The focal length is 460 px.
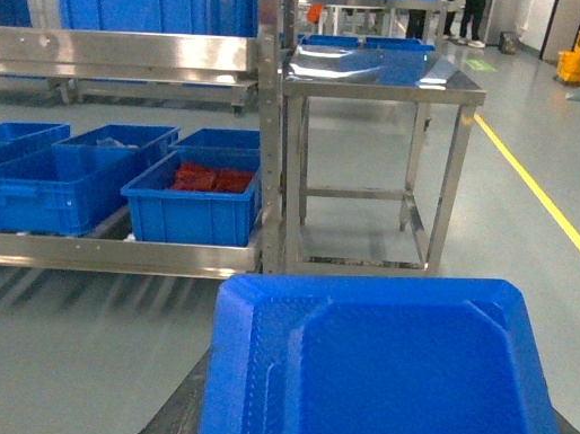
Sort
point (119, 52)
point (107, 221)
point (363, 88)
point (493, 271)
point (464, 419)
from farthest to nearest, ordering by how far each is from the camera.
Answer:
point (493, 271), point (107, 221), point (363, 88), point (119, 52), point (464, 419)

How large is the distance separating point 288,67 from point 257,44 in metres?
0.31

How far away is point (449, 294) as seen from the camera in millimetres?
67

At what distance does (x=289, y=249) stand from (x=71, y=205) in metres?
0.66

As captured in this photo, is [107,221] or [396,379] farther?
[107,221]

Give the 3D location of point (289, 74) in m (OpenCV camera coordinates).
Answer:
(0.000, -0.403, 1.315)

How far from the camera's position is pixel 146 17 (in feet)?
3.33

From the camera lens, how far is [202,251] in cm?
130.1

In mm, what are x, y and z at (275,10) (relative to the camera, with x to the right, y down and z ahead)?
(-31, -484, 1093)

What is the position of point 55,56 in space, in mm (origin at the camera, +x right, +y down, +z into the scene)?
(-515, -353, 1049)

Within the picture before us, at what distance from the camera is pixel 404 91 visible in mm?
1223

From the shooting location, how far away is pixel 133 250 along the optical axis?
131.6 cm

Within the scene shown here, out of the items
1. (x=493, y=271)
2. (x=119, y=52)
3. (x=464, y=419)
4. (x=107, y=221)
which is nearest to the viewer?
(x=464, y=419)

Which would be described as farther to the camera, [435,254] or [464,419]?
[435,254]

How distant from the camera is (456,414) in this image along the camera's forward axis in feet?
0.20

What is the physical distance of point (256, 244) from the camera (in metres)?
1.32

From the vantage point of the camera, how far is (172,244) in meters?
1.30

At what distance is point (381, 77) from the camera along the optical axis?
1332mm

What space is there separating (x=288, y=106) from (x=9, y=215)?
0.87m

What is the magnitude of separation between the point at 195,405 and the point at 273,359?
14 millimetres

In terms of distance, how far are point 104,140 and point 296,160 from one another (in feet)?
3.48

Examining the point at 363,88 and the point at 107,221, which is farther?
the point at 107,221

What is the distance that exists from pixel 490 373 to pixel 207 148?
1.70m
